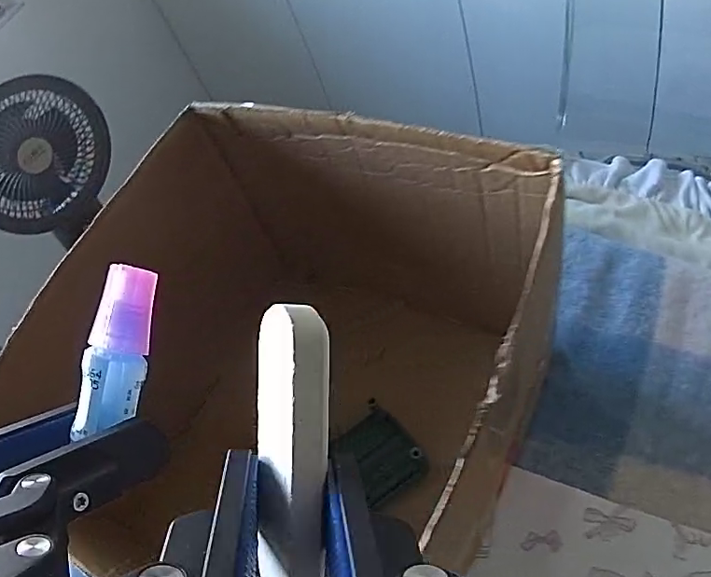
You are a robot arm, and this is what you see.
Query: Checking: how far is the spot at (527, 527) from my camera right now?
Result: 0.381 meters
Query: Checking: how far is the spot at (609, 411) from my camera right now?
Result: 0.415 meters
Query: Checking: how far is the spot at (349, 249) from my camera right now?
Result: 0.479 meters
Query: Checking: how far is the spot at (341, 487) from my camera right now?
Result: 0.102 meters
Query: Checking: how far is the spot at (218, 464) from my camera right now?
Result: 0.454 meters
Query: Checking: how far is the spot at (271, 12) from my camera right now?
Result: 1.329 meters
